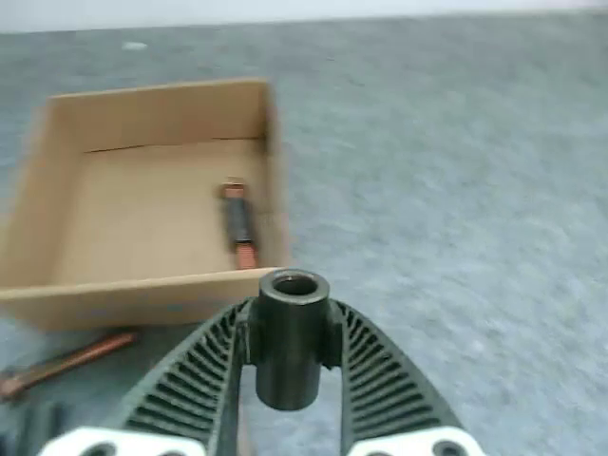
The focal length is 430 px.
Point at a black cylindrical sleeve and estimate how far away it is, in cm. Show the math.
Position in the image: (290, 338)
Edges: (290, 269), (290, 409)
Span in the image = 409 - 269 = 140 px
Real span: about 3.8 cm
Distance = focal length * real span / span in the image = 430 * 3.8 / 140 = 11.7 cm
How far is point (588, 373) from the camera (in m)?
0.228
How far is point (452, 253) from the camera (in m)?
0.272
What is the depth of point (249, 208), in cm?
28.2
